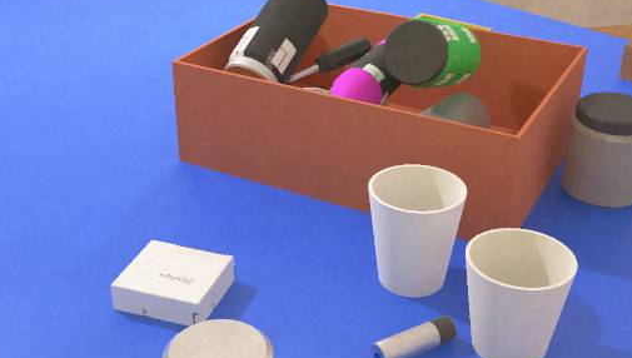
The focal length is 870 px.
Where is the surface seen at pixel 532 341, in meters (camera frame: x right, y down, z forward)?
(0.165, 0.124, 0.667)

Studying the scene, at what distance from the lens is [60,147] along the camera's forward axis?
1.014 m

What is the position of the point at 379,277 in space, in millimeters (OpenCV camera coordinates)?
(57, 88, 782)

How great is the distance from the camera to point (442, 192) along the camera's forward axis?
0.777 m

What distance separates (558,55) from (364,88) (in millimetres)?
239

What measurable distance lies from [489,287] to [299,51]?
1.390 feet

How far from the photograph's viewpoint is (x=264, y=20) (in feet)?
3.177

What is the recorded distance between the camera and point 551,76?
3.288ft

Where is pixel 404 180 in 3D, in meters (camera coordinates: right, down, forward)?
(0.080, 0.002, 0.784)

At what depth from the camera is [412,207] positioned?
0.794 metres

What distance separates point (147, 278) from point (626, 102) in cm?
51.3

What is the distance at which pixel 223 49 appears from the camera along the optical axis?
100.4 cm

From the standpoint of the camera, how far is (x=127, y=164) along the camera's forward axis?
97.8 cm

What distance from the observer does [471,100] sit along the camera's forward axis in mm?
948

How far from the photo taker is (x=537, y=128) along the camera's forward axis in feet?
2.723
